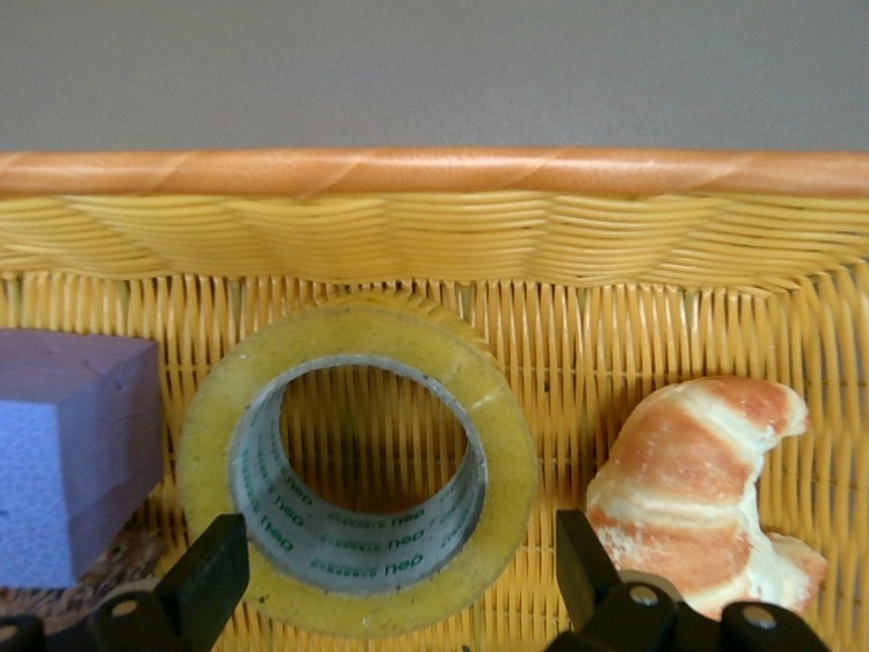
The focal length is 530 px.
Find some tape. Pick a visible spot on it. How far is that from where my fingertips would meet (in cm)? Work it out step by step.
Where the fingertips would meet: at (403, 519), depth: about 16.4 cm
Tape: at (340, 571), depth: about 17.6 cm
Forward = object depth - fingertip depth = 17.6 - 16.4 = 1.2 cm
Right of the fingertips: about -2.2 cm
Down from the fingertips: about 2.2 cm
Distance = sqrt(forward^2 + right^2 + down^2) = sqrt(1.2^2 + (-2.2)^2 + 2.2^2) = 3.3 cm
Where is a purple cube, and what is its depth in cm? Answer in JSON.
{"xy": [79, 394], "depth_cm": 15.6}
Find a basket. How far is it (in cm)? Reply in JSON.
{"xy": [617, 275], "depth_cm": 19.0}
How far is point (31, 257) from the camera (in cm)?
17.4
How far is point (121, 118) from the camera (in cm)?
19.3
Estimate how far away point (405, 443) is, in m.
0.21
